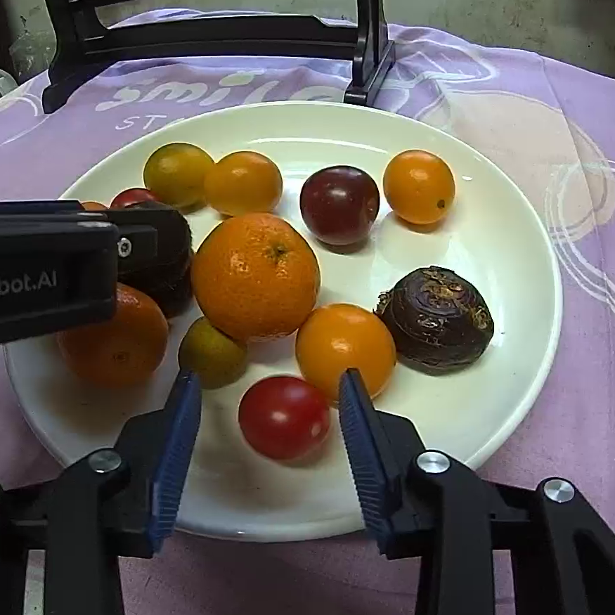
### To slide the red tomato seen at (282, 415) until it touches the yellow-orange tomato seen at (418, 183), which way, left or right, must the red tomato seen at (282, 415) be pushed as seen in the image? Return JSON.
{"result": "right"}

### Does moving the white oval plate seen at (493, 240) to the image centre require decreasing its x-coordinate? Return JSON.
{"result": "yes"}

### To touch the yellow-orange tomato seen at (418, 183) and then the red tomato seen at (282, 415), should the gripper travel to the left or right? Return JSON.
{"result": "left"}

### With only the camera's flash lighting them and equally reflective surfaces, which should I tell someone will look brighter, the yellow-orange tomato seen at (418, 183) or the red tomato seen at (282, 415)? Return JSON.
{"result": "the red tomato"}

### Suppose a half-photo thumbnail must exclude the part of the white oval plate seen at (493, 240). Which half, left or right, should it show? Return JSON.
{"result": "left"}

